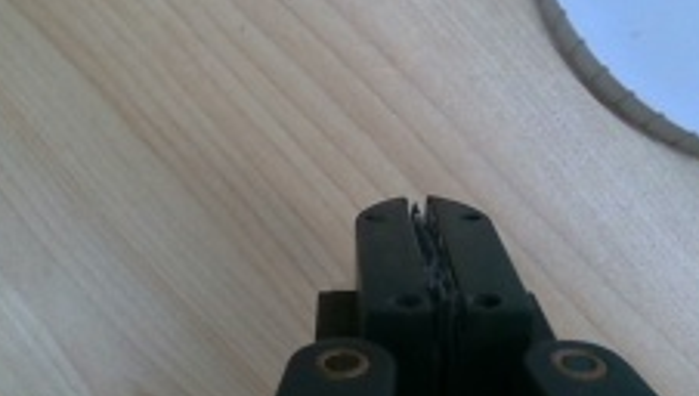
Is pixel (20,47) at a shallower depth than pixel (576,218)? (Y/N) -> N.
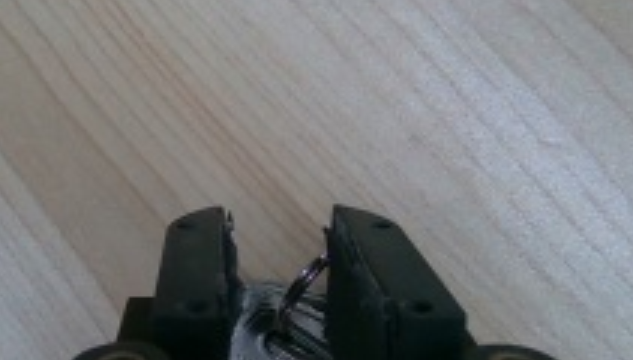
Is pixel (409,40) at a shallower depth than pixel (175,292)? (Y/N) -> N.
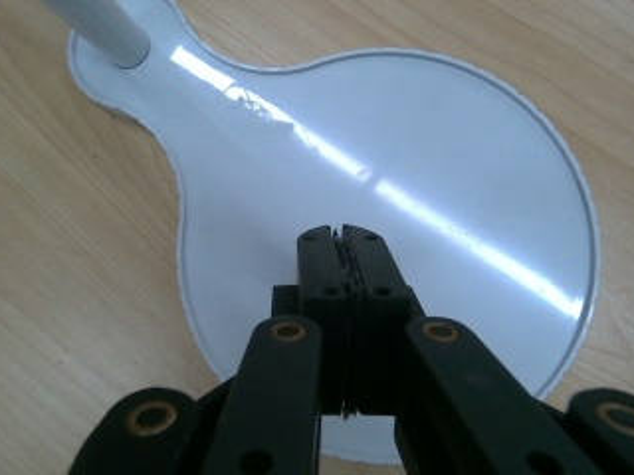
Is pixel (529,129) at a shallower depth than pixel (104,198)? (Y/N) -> Y.
